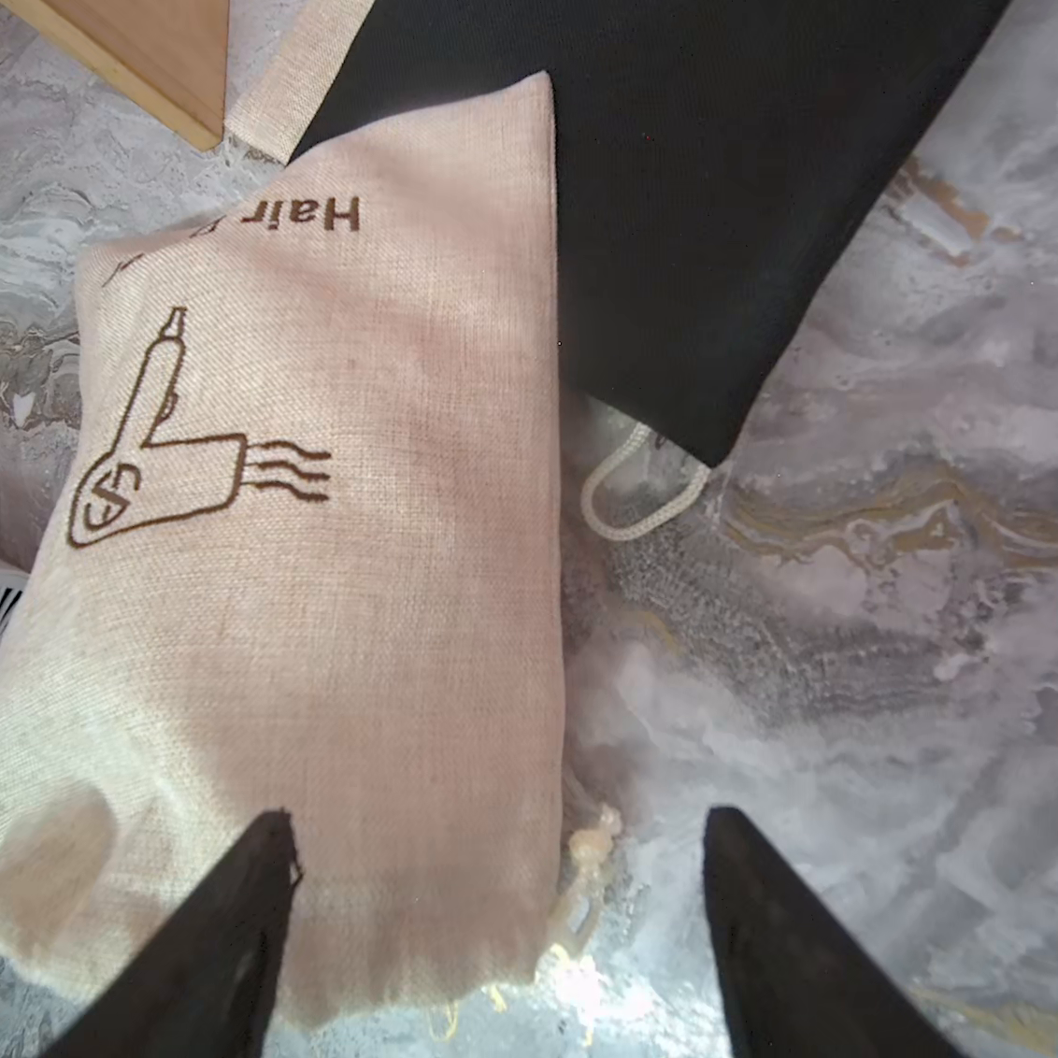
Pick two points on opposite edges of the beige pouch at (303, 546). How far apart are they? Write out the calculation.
True size ≈ 12.9 cm
Opposite edges: (43, 542), (557, 551)
Size in pixels = √((557 − 43)² + (551 − 542)²) = 514 px
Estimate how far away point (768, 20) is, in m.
0.159
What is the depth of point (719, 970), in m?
0.089
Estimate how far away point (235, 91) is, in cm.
30.0
